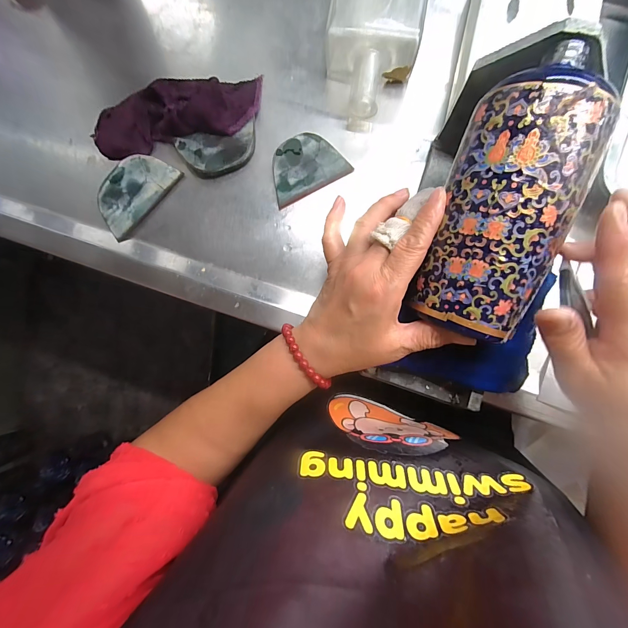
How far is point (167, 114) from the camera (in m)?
0.318
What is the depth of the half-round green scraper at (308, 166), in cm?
32.3
